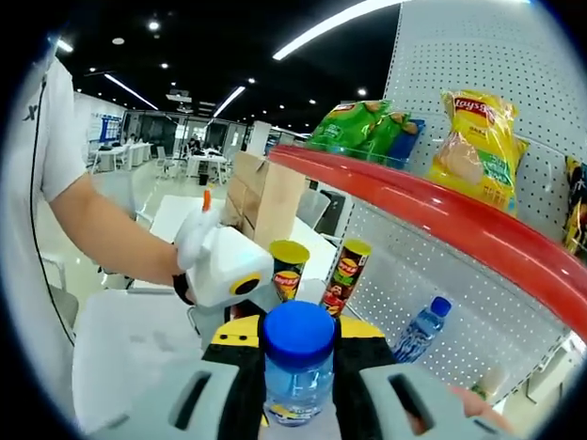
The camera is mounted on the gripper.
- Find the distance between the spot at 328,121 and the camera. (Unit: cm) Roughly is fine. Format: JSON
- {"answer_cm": 34}
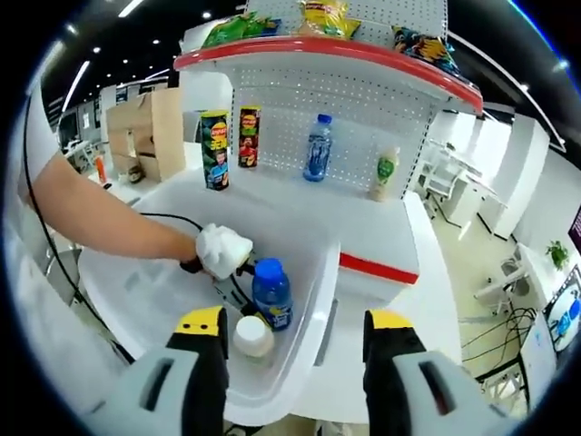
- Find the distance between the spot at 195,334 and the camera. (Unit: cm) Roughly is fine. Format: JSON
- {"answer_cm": 7}
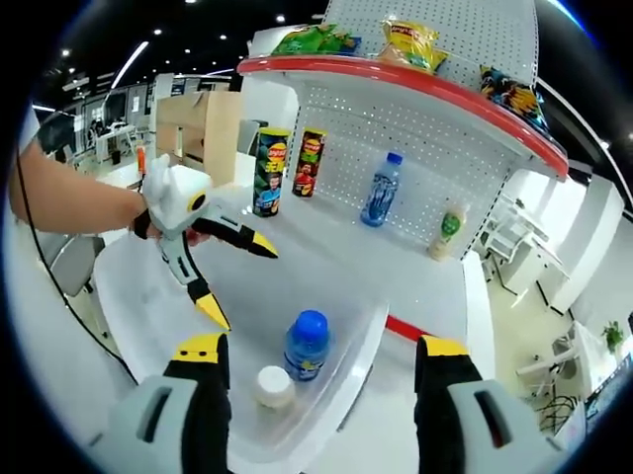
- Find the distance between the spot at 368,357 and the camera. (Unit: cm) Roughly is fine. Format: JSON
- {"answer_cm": 20}
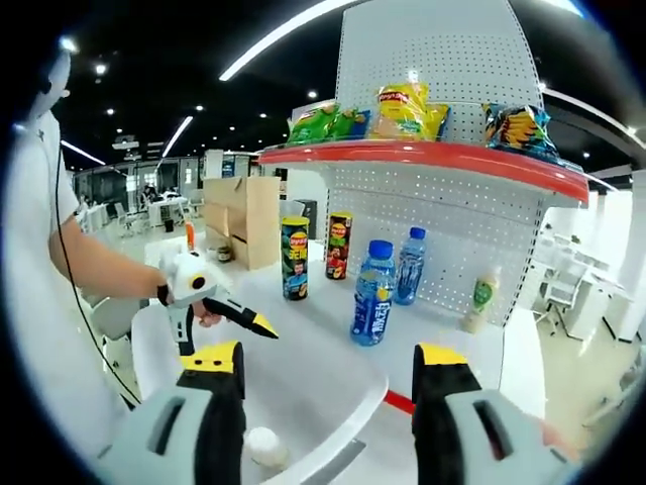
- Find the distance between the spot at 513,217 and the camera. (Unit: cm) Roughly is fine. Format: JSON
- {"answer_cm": 39}
